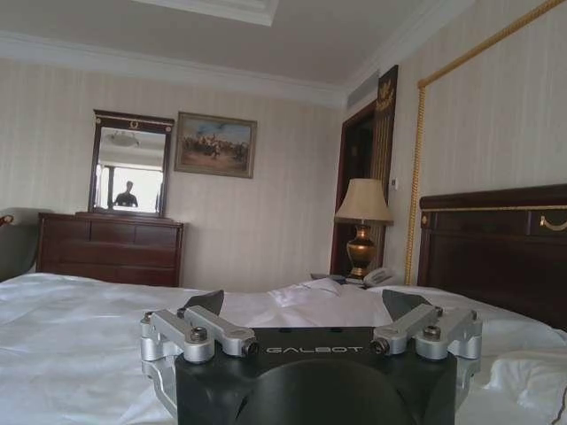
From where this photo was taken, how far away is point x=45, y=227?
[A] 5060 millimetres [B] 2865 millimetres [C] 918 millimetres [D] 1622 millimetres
B
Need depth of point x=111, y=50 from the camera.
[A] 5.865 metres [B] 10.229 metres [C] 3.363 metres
C
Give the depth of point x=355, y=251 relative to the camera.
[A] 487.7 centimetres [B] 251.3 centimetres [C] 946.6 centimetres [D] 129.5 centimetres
B
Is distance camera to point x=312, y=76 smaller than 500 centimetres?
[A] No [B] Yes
B
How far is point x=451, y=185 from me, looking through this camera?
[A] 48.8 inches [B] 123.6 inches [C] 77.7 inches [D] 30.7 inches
C
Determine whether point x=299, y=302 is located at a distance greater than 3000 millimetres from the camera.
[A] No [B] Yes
A
